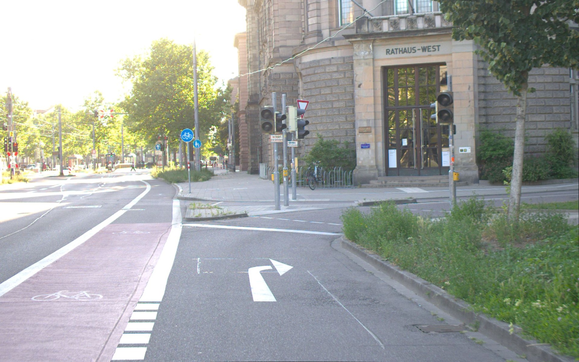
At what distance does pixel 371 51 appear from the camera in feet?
155

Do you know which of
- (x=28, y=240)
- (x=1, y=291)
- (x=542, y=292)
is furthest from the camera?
(x=28, y=240)

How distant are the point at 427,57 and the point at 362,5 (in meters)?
5.08

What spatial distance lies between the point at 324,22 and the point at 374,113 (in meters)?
6.22

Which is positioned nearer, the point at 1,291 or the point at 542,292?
the point at 542,292

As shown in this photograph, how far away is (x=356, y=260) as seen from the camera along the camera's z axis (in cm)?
1655

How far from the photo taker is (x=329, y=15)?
50764 mm

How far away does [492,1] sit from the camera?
15840 millimetres

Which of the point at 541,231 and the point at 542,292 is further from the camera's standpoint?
the point at 541,231

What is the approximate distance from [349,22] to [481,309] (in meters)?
41.5

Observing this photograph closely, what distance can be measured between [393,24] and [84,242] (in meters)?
29.4

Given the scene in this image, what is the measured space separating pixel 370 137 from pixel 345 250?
1151 inches

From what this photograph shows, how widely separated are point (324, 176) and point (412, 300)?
34.4m

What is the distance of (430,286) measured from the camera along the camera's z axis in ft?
39.5

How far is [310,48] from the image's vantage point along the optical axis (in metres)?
51.4

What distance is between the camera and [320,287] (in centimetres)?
1294

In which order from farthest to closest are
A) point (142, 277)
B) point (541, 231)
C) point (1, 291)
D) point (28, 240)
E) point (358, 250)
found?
point (28, 240)
point (358, 250)
point (541, 231)
point (142, 277)
point (1, 291)

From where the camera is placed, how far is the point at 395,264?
1449cm

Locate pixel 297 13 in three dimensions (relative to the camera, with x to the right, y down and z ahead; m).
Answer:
(0.56, -9.03, 57.14)

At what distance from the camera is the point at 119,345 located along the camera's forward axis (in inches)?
346

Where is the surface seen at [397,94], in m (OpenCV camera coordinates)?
(5.13, -3.84, 48.23)

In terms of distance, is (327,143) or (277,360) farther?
(327,143)

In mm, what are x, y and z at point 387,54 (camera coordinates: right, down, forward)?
(4574, -5599, 47263)
